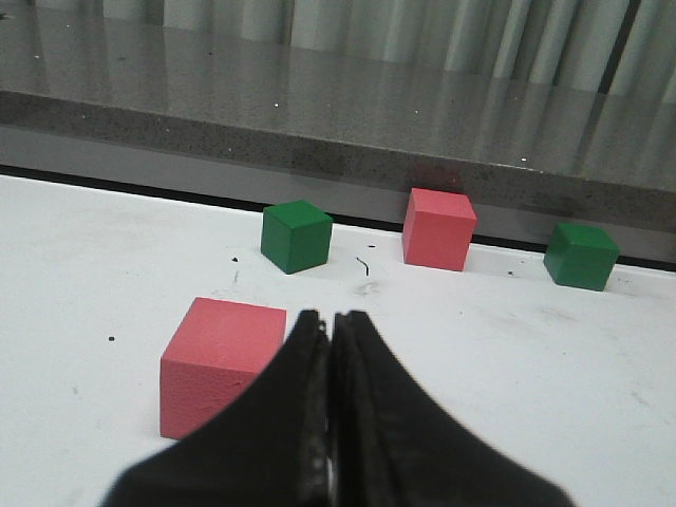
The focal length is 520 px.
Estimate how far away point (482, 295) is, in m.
0.493
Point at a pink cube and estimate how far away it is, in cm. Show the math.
Pixel: (438, 228)
Edge pixels: (434, 267), (444, 193)
Apparent size = √((444 − 434)² + (267 − 193)²) = 75 px
Physical size ≈ 7.9 cm
Depth = focal length × physical size / apparent size = 520 × 7.9 / 75 = 54.8 cm
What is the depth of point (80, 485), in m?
0.271
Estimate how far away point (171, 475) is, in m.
0.056
